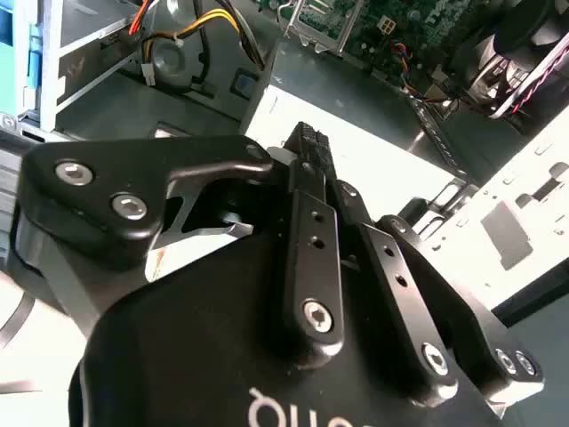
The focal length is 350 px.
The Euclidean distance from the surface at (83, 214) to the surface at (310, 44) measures 26 cm.
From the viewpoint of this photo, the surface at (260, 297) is 8 cm away.
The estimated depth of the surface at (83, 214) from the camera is 7 cm.
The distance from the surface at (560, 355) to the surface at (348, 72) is 203 cm.
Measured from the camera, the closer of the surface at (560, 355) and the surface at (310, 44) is the surface at (310, 44).
